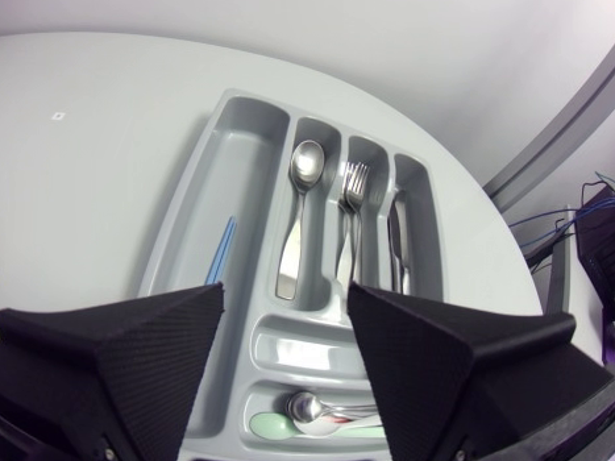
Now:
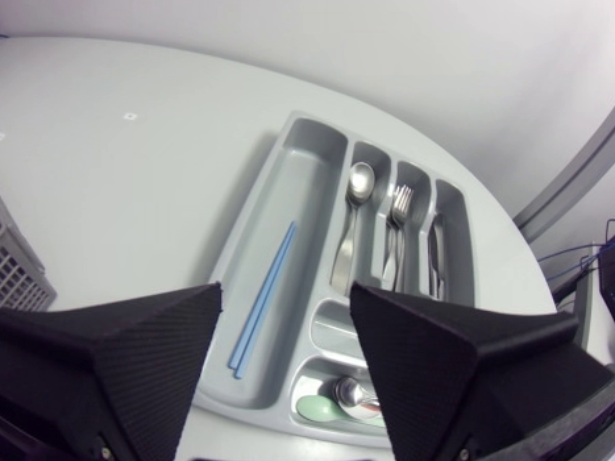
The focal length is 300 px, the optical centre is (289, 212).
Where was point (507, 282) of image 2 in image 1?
[479, 260]
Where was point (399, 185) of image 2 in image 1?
[353, 162]
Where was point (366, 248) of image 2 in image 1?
[316, 240]
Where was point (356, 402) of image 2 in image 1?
[313, 417]
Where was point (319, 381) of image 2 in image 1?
[271, 397]
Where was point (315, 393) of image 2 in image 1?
[268, 409]
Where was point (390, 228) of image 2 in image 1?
[344, 213]
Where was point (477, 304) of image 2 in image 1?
[446, 296]
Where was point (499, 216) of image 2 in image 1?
[469, 188]
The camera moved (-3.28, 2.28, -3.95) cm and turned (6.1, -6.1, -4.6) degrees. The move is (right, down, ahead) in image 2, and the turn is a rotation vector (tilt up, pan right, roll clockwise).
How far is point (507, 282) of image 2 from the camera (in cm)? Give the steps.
Same point in image 1: (479, 260)
Lens distortion: too large to triangulate
Depth by eye: about 39.4 cm
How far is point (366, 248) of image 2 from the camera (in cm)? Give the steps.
Same point in image 1: (316, 240)
Lens distortion: small
With the camera's turn undone = (316, 240) rotated by (-6.1, 6.1, 4.6) degrees = (346, 277)
Parallax in y = 277 - 248 = 29 px
Pixels from centre = 277 - 212 = 65 px
Depth = (focal length * move down - pixels from centre * move ahead) / parallax = (300 * 2.28 - 65 * (-3.95)) / 29 = (684 - (-256.75)) / 29 = 940.75 / 29 = 32.4 cm
